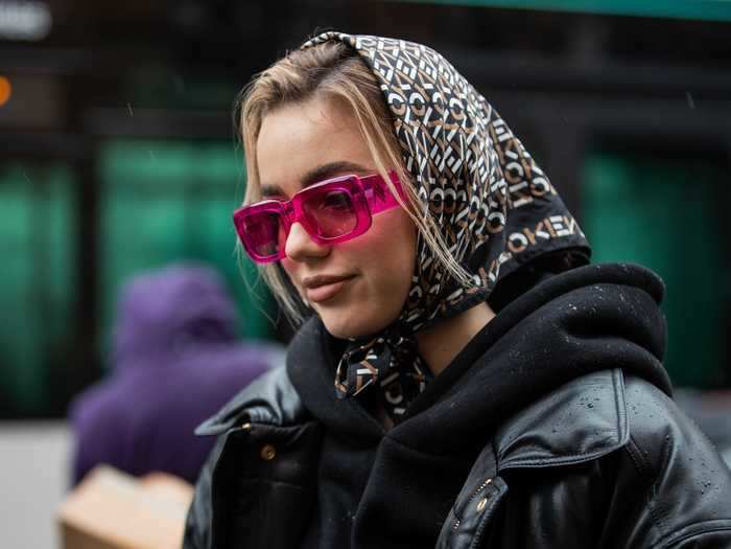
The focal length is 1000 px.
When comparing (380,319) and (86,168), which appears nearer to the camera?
(380,319)

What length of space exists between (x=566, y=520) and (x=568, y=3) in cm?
519

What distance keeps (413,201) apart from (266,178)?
0.25 m

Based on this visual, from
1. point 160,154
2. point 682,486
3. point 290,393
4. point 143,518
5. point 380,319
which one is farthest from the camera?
point 160,154

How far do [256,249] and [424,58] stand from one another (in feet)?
1.44

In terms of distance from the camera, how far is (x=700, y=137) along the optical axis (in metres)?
6.19

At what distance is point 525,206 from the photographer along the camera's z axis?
1.79 m

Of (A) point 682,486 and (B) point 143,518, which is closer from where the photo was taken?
(A) point 682,486

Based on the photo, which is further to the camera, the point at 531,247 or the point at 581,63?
the point at 581,63

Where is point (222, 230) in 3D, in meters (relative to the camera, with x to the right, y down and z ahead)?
(-0.85, -0.26, 5.94)

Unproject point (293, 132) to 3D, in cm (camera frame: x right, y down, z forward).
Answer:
(-12, -23, 162)

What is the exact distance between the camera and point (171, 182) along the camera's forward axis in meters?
5.84

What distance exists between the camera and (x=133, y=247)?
232 inches

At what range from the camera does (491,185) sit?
5.65 feet

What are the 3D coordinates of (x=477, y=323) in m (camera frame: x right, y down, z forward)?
(0.19, 0.08, 1.72)

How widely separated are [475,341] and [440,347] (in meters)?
0.12

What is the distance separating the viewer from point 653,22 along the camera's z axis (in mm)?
6141

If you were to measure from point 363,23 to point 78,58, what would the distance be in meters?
1.66

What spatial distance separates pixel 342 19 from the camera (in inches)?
227

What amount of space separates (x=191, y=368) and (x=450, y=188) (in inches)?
83.4

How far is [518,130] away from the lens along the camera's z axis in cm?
590

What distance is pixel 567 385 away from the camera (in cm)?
148

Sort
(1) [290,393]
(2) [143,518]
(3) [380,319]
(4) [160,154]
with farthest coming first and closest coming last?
(4) [160,154]
(2) [143,518]
(1) [290,393]
(3) [380,319]
